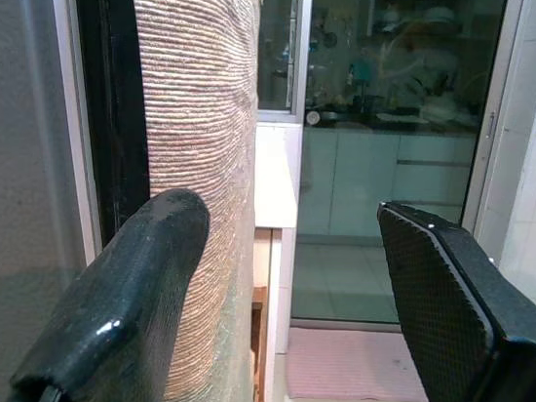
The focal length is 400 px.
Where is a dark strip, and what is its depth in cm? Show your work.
Position in the image: (109, 85)
Edge pixels: (85, 92), (142, 86)
Apparent size = √((142 − 85)² + (92 − 86)²) = 57 px
Physical size ≈ 1.5 cm
Depth = focal length × physical size / apparent size = 400 × 1.5 / 57 = 10.5 cm
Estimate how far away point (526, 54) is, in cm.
108.1
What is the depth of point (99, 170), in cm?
11.2
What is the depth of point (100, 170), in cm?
11.2
